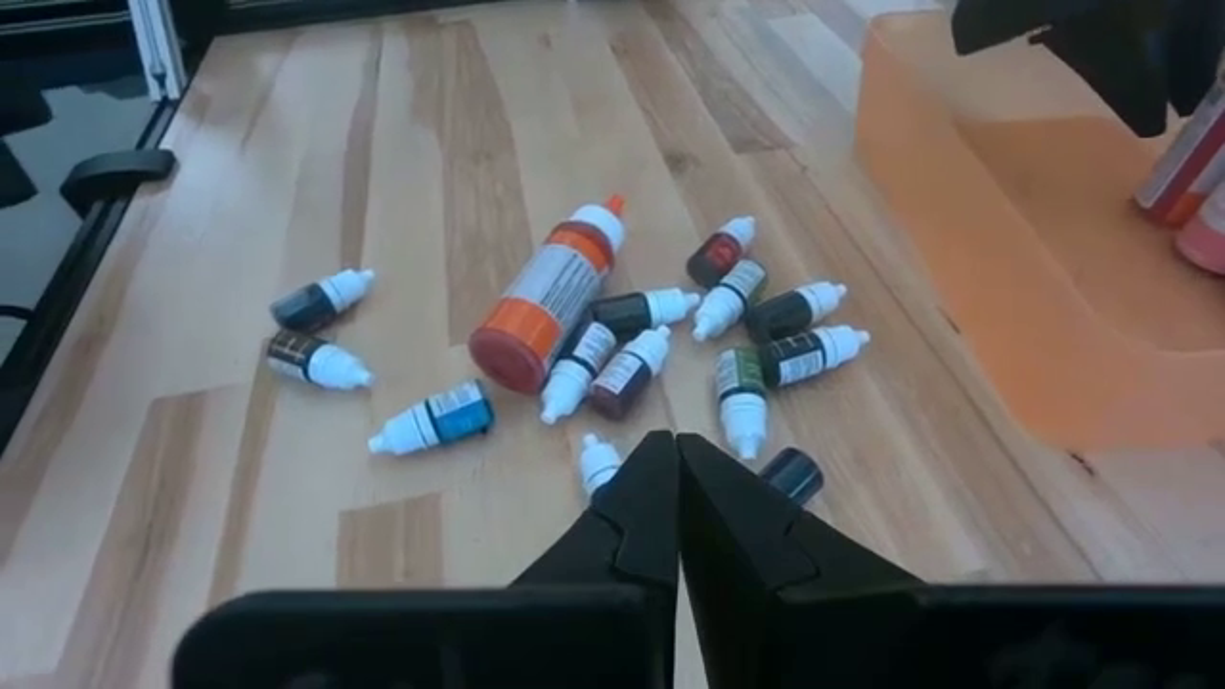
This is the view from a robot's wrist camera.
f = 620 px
Input: When the larger red-orange bottle seen at [517, 341] is pulled away from the dark vial seen at [793, 475], which side of the larger red-orange bottle seen at [517, 341] goes first, right or left?
Output: left
Input: For someone opposite the camera, to bring the larger red-orange bottle seen at [517, 341] closer to the small food coloring vial seen at [316, 303], should I say move it to your right or left?
Output: right
Input: Putting the small food coloring vial seen at [316, 303] into the spot the dark vial seen at [793, 475] currently occupies means moving it which way in the image, left or right?
Output: right
